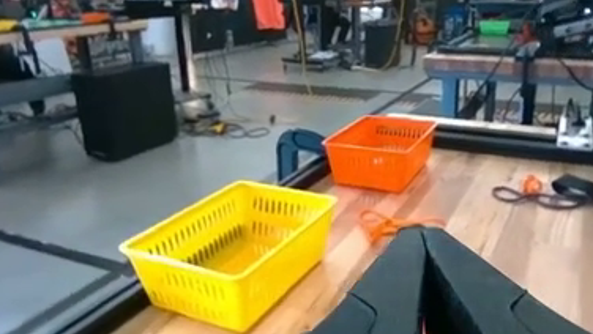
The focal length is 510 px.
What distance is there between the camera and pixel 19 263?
2.338 m

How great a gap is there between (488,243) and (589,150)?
0.297 metres

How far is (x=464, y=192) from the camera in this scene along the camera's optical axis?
601 mm

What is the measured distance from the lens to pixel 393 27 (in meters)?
5.217

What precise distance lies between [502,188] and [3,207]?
2.931 metres

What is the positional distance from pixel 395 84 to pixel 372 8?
2.868 ft

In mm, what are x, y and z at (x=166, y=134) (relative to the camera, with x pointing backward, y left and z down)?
(-3878, 916, -234)

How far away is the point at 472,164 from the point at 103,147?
3257mm

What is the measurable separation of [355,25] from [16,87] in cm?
314.6

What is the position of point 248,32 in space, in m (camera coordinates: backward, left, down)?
(-5.460, 0.479, -1.405)

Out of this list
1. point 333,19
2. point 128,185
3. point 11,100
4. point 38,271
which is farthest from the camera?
point 333,19

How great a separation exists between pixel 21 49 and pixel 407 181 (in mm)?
3574

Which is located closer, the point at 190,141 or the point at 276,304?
the point at 276,304

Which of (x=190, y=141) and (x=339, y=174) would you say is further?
(x=190, y=141)

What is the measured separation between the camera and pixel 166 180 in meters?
3.198

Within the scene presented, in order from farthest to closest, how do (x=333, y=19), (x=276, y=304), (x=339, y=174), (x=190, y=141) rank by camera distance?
(x=333, y=19) > (x=190, y=141) > (x=339, y=174) > (x=276, y=304)

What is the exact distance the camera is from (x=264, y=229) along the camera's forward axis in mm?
511

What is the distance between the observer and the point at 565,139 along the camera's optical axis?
697 millimetres

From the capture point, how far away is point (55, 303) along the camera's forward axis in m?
2.017

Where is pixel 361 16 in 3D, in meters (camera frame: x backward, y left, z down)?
(-5.328, -0.696, -1.585)

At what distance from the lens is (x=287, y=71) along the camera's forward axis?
231.49 inches

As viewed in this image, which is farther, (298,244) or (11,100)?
(11,100)

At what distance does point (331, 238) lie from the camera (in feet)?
1.693
